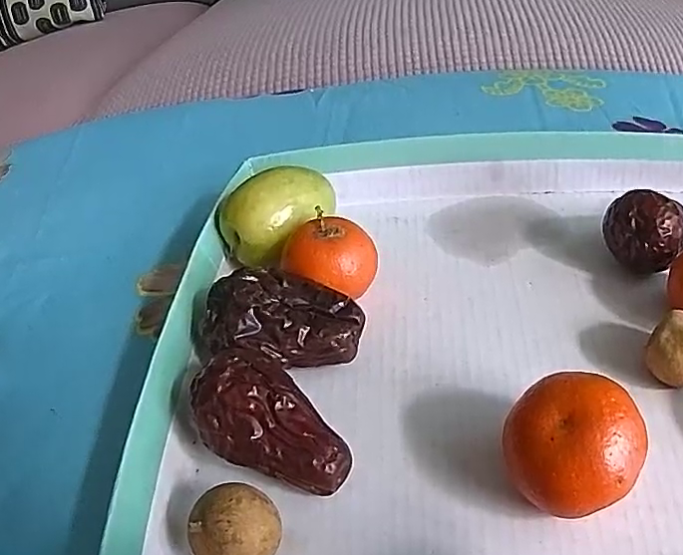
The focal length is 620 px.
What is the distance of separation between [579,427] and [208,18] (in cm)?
66.8

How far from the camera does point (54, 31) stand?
0.825m

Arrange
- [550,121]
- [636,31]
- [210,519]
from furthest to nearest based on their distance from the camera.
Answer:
1. [636,31]
2. [550,121]
3. [210,519]

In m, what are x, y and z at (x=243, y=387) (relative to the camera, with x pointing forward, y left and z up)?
(0.173, 0.029, -0.031)

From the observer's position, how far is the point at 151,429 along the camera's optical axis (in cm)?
17.6

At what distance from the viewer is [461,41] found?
1.537ft

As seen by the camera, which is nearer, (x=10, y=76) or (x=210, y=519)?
(x=210, y=519)

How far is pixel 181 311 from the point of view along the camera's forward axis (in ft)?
0.699

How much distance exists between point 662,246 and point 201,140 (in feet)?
0.925

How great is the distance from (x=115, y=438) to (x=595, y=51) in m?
0.438

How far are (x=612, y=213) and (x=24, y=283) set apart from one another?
290mm

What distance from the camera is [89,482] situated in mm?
194

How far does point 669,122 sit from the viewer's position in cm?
32.5

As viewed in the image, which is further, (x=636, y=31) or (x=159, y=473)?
(x=636, y=31)

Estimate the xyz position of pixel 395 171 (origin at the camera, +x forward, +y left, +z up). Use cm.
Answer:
(28.2, -2.4, 4.9)

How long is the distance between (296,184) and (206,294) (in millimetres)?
56

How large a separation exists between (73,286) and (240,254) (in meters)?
0.105

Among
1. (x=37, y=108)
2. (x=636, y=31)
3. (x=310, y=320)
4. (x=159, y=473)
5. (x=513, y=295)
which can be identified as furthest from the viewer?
(x=37, y=108)

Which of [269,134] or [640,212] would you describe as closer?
[640,212]

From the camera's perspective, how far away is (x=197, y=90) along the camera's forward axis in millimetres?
496

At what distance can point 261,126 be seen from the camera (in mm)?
381

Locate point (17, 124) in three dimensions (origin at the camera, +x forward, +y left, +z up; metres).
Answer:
(0.572, 0.345, 0.175)

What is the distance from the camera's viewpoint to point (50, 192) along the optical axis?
376 millimetres
